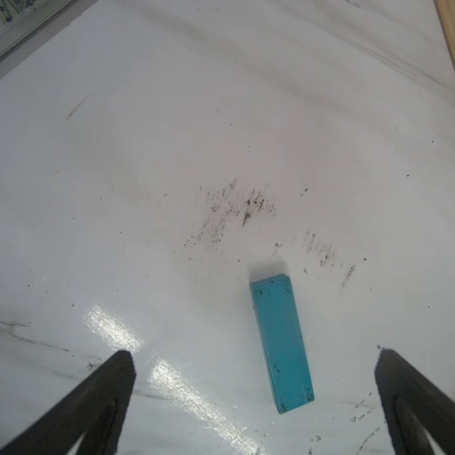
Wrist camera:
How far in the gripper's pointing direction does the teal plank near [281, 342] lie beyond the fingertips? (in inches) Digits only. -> 2.6
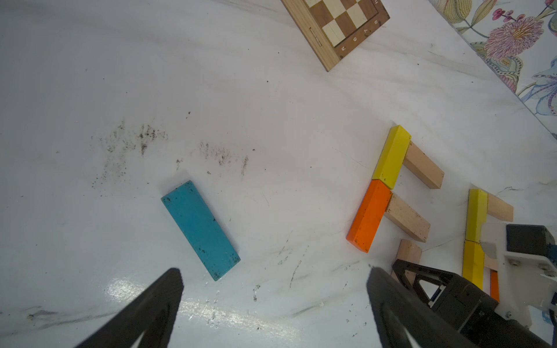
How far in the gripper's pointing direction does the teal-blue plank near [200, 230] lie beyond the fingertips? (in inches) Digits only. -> 3.1
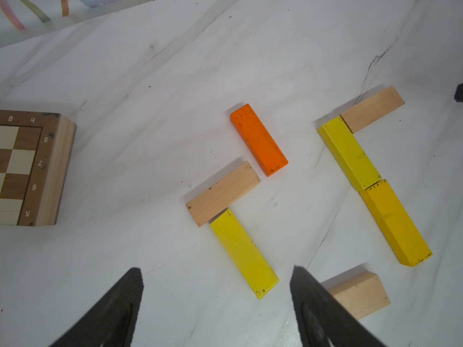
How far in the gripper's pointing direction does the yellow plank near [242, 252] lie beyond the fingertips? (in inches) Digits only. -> 3.5
